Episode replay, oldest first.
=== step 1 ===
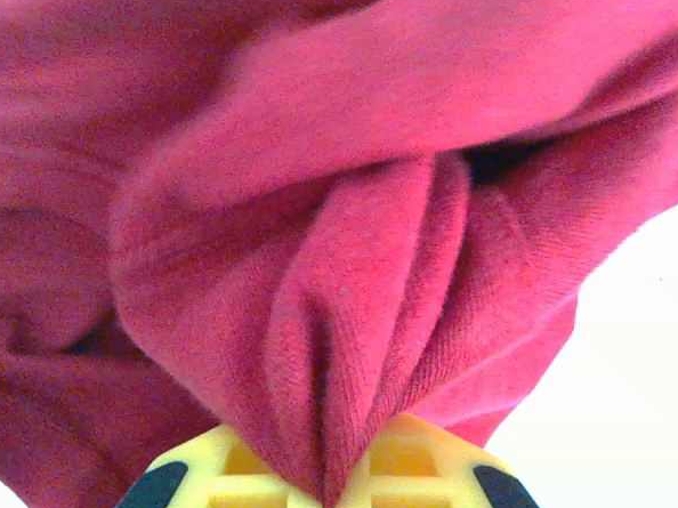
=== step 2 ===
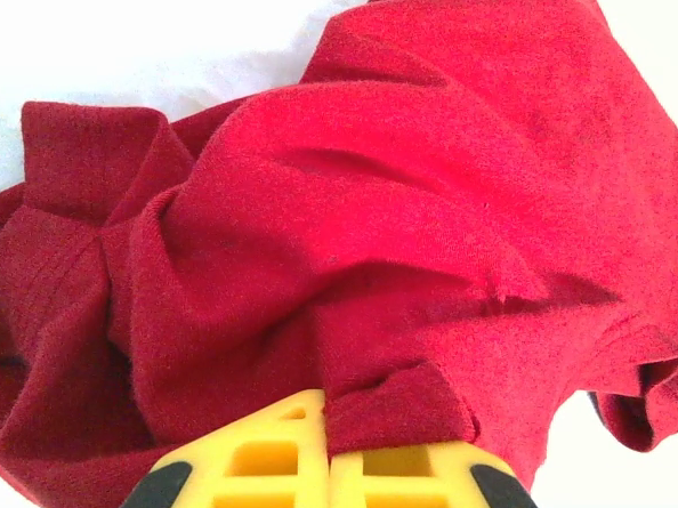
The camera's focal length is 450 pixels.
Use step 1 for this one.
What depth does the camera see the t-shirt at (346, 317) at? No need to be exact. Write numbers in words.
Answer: sixty-four millimetres
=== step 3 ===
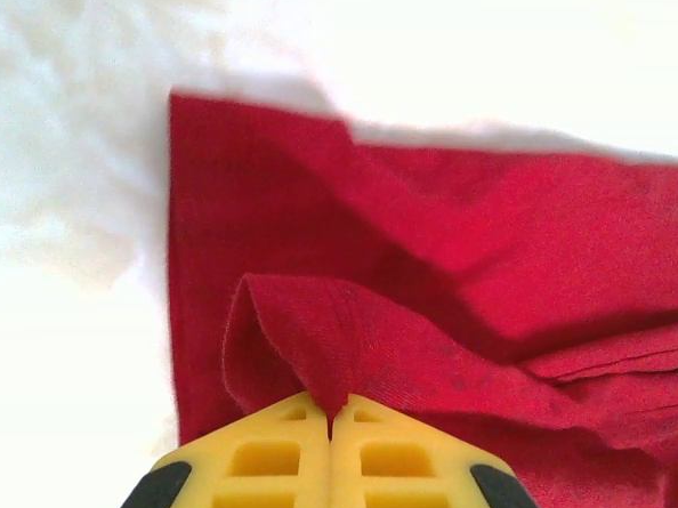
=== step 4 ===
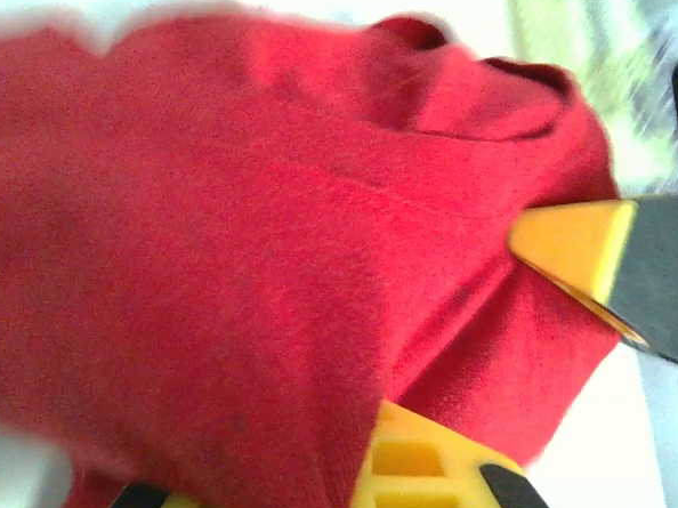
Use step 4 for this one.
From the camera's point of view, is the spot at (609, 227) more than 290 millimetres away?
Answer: no
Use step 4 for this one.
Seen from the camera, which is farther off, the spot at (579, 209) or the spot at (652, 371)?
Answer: the spot at (652, 371)
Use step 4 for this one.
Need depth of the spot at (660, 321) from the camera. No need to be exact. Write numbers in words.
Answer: one hundred fifty-three millimetres
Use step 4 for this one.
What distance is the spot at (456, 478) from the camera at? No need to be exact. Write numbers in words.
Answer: sixty-one millimetres
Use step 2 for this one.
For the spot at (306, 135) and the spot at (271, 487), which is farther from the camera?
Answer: the spot at (306, 135)
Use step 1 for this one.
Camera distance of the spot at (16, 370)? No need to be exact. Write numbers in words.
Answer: one hundred thirty-two millimetres
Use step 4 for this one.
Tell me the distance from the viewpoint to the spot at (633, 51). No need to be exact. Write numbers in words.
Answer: six hundred twenty millimetres
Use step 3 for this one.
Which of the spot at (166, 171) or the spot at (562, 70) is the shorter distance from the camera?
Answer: the spot at (166, 171)
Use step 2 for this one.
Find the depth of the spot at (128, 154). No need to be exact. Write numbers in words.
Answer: one hundred forty-one millimetres
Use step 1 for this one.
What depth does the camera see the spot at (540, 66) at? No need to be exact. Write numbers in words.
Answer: seventy-three millimetres
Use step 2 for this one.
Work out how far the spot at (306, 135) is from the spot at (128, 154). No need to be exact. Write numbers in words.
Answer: sixty-two millimetres
